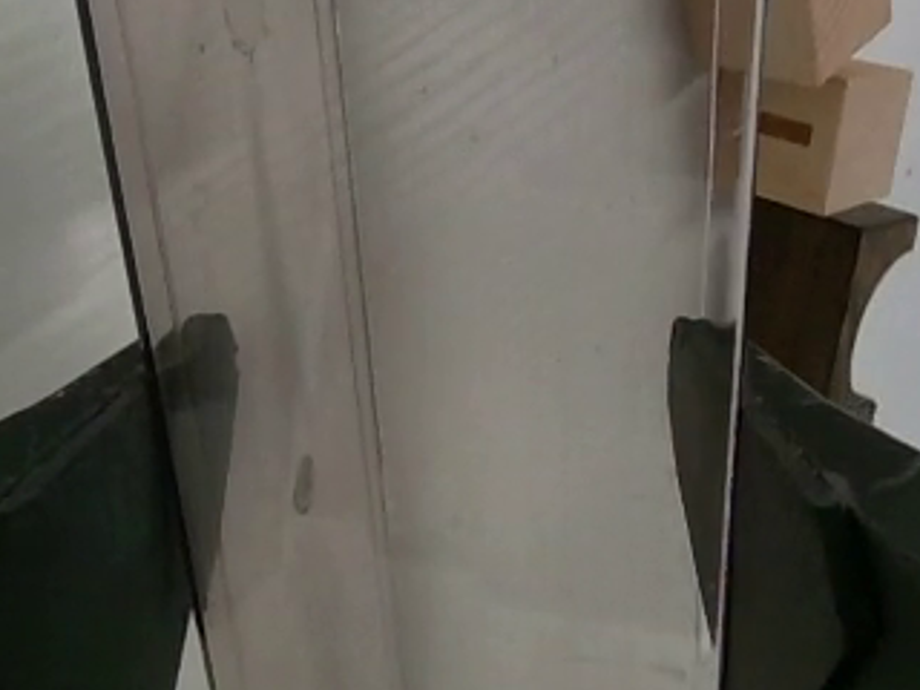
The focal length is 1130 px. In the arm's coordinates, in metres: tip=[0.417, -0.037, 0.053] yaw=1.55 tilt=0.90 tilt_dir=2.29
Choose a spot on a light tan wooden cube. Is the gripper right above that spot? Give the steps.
Light tan wooden cube: pixel (829, 145)
Going straight down, the gripper lands at: (273, 257)
Gap right in the picture ≈ 0.122 m
Gap up in the picture ≈ 0.000 m
Picture right, in the arm's axes = (cos(yaw), sin(yaw)) = (cos(1.55), sin(1.55)) = (0.021, 1.000)
Picture up, in the arm's axes = (-sin(yaw), cos(yaw)) = (-1.000, 0.021)
Move = gap right × picture right + gap up × picture up = 0.122 × (0.021, 1.000) + 0.000 × (-1.000, 0.021) = (0.003, 0.122) m
Target = tip + move = (0.417, -0.037) + (0.003, 0.122) = (0.420, 0.085) m
Distance to move = √(0.003² + 0.122²) = 0.122 m
Lined up (within 0.02 m)? 0.122 ≥ 0.02, so no
